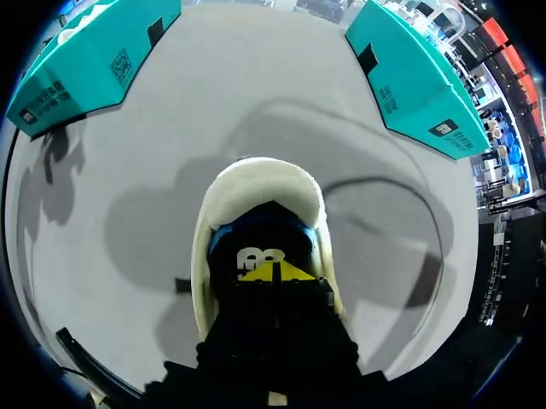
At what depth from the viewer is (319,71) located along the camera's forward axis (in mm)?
231

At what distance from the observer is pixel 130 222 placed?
0.14 metres

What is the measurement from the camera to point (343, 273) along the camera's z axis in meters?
0.18

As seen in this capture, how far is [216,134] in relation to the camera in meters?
0.18

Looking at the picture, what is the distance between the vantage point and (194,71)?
18.4 centimetres

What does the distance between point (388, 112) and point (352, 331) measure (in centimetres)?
32.8

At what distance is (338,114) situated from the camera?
220 mm

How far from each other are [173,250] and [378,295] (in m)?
0.25

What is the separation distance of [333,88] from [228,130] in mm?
173

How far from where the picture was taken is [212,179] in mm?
169

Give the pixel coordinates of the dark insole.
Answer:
[248,243]

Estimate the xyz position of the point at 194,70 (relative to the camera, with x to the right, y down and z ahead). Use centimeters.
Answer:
(-11.3, -17.2, 18.4)

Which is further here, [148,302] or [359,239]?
[359,239]

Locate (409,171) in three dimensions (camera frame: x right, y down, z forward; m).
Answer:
(0.222, -0.041, 0.241)

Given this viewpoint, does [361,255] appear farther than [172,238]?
Yes

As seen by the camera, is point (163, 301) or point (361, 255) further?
point (361, 255)

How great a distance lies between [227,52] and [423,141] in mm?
386

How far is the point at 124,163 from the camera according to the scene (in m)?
0.15
